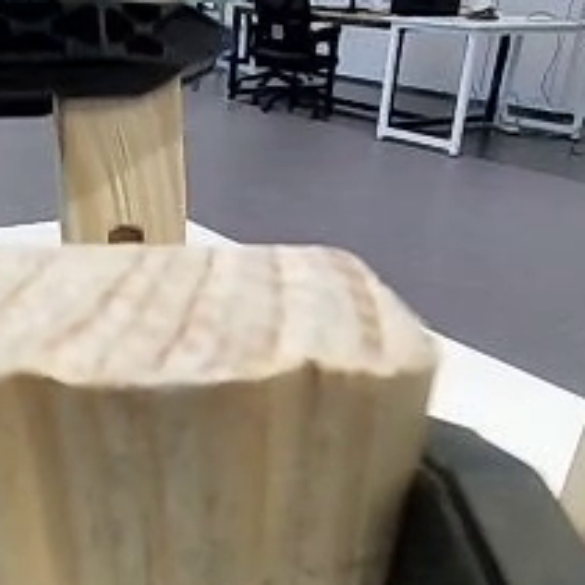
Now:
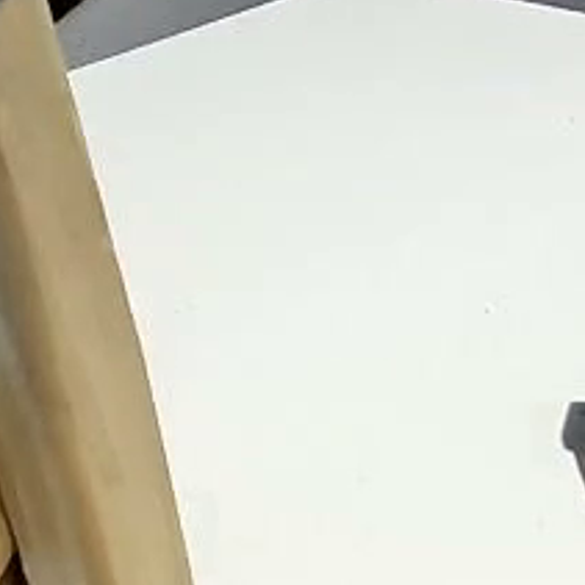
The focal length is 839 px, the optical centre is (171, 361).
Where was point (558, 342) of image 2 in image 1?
hidden
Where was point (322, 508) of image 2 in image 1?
out of view
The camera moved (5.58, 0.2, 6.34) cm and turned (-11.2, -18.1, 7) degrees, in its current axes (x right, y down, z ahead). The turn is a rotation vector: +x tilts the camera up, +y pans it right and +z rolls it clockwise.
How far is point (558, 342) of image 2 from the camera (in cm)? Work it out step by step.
Match in image 1: hidden, so can't triangulate
Estimated depth ≈ 30.1 cm
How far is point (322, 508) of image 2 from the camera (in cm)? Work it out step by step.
Match in image 1: out of view, so can't triangulate
Estimated depth ≈ 26.4 cm
